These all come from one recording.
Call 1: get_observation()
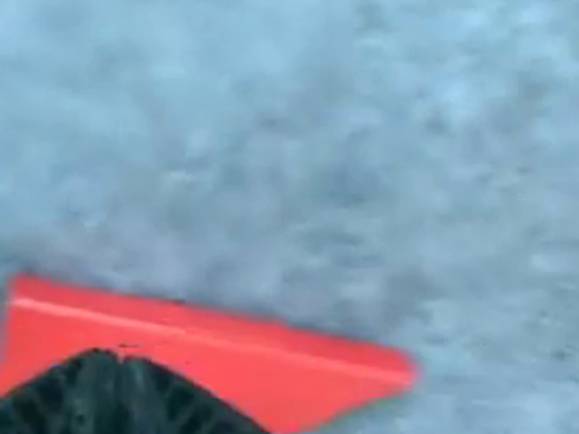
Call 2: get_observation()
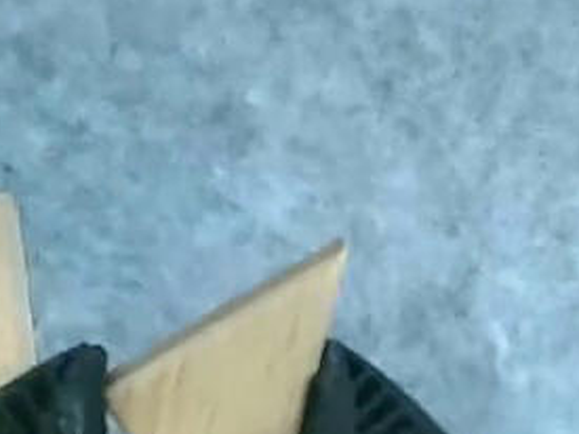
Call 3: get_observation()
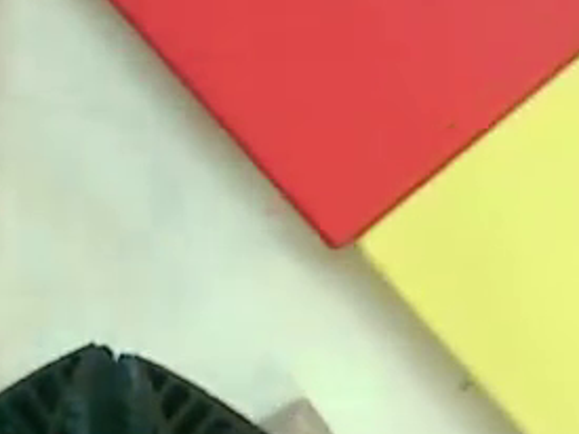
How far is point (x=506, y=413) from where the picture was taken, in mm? The depth is 120 mm.
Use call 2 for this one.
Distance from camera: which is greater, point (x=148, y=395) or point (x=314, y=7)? I'd go with point (x=314, y=7).
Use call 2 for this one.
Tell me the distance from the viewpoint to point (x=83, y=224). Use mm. Maybe 140 mm.
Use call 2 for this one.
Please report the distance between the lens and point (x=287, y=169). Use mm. Approximately 139 mm.
